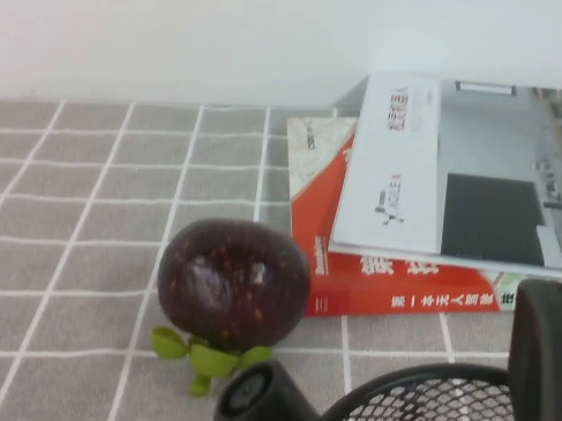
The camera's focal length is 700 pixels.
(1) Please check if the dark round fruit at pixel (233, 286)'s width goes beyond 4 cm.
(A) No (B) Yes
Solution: (B) Yes
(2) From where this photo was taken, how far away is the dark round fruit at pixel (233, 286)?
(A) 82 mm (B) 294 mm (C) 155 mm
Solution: (B) 294 mm
